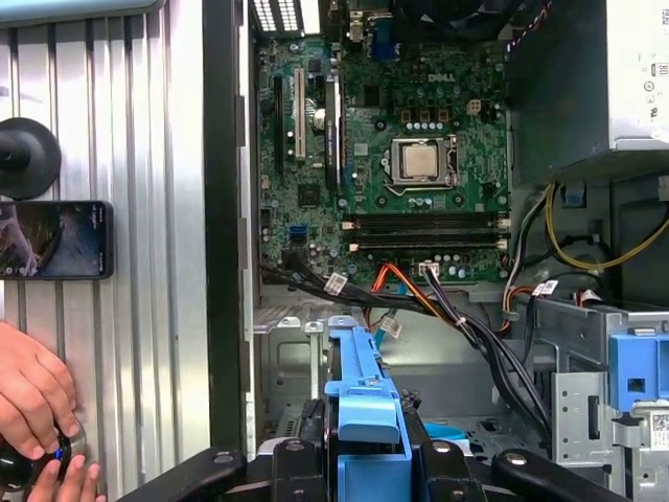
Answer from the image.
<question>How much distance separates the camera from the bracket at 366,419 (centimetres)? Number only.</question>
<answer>11.7</answer>
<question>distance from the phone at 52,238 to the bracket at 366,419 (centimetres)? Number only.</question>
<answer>42.0</answer>
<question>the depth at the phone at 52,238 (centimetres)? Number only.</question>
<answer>41.1</answer>
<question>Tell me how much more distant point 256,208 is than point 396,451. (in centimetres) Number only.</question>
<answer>26.8</answer>
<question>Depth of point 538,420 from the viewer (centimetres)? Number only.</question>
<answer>29.6</answer>
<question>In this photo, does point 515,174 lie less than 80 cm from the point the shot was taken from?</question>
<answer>Yes.</answer>
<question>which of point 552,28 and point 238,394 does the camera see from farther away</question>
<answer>point 552,28</answer>
